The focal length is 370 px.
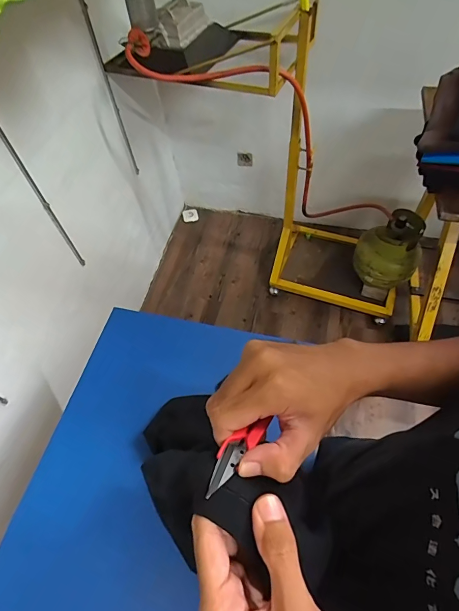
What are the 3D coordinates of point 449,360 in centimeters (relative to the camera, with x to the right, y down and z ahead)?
(20.5, 5.1, 34.5)

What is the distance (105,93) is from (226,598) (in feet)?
4.744

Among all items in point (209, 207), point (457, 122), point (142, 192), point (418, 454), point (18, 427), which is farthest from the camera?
point (209, 207)

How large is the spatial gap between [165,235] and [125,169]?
53.6 centimetres

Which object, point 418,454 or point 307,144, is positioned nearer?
point 418,454

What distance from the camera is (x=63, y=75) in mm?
1099

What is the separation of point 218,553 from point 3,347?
973 mm

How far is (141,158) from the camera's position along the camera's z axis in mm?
1570

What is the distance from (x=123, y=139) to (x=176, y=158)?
0.529 m

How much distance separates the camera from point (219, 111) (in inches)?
64.22

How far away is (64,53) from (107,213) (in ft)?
1.666

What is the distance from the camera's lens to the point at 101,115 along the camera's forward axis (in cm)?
128.7

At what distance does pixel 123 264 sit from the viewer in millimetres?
1562

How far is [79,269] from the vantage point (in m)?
1.290

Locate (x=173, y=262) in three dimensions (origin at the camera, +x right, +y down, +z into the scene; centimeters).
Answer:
(-29.8, -22.8, 196.2)

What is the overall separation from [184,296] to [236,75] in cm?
101.4

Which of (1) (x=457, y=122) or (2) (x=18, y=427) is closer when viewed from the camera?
(1) (x=457, y=122)

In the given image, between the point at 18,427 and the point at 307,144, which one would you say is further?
the point at 307,144

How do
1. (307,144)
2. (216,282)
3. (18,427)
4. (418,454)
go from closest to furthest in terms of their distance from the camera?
(418,454), (18,427), (307,144), (216,282)

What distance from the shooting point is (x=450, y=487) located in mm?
273

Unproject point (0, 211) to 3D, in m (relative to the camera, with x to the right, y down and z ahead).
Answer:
(-0.569, -0.235, 0.923)

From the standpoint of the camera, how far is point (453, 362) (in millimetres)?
344

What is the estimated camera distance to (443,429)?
0.306 metres
